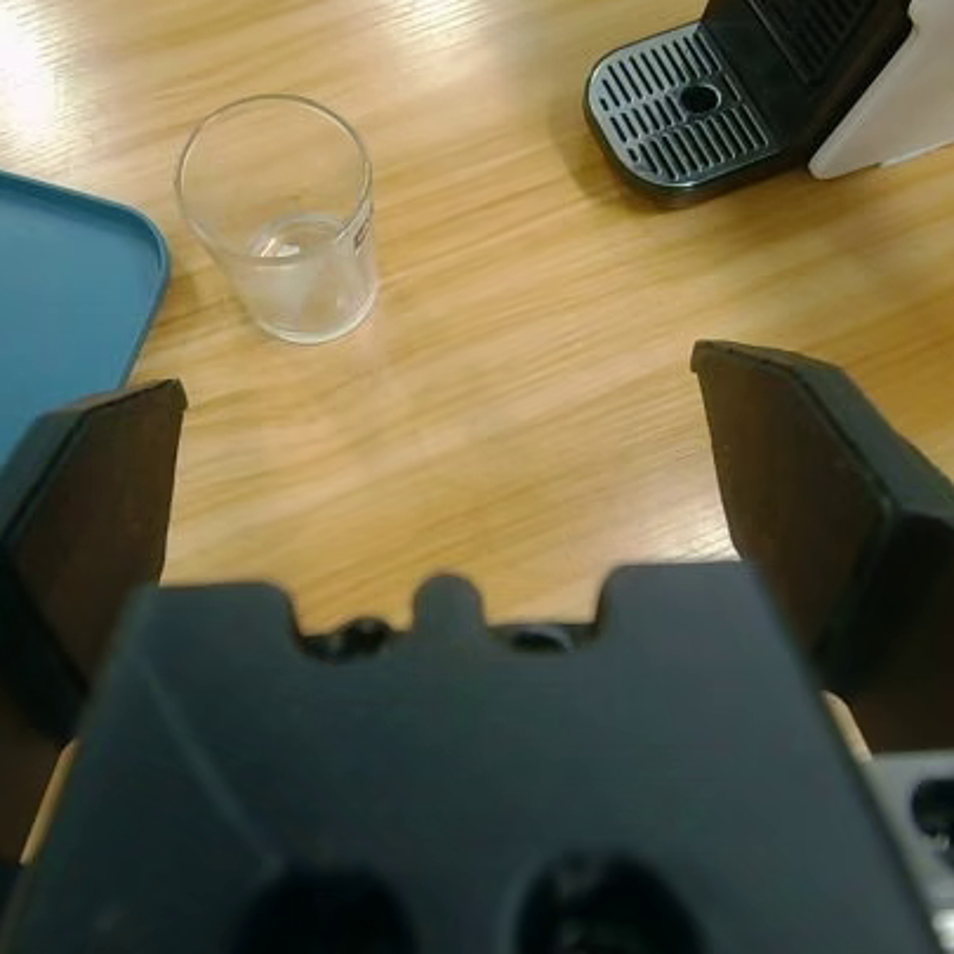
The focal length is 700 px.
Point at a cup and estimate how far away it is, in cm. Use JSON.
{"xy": [274, 170], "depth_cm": 32.1}
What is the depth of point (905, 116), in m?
0.313
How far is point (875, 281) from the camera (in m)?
0.341
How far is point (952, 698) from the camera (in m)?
0.071
